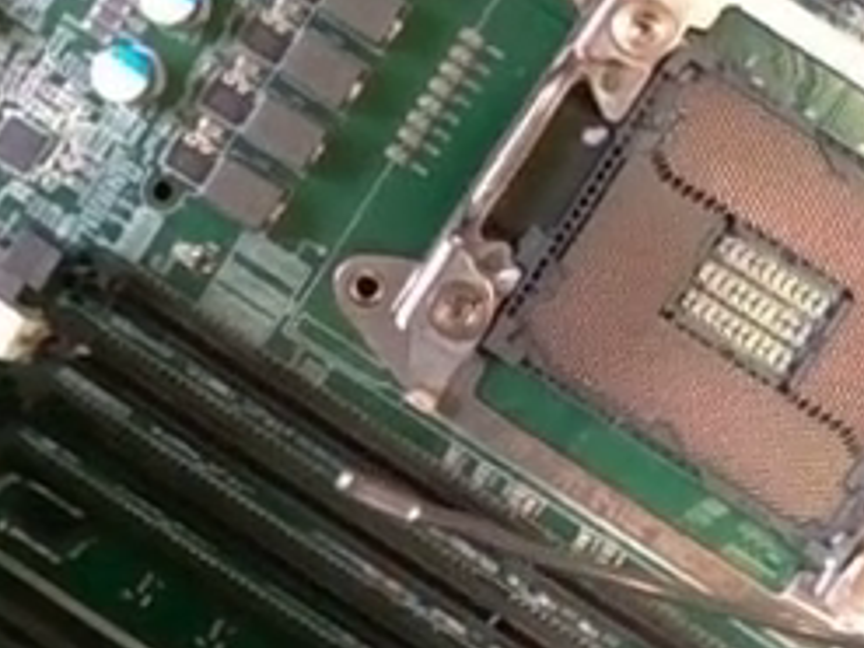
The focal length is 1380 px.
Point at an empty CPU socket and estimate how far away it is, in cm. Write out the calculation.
Pixel: (757, 292)
Edge pixels: (668, 454), (850, 155)
Size in pixels = sqrt((850 - 668)^2 + (454 - 155)^2) = 350 px
True size: about 4.9 cm
Distance from the camera = focal length * true size / size in pixels = 1380 * 4.9 / 350 = 19.3 cm
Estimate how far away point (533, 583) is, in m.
0.195
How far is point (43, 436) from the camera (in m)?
0.199
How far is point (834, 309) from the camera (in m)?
0.194
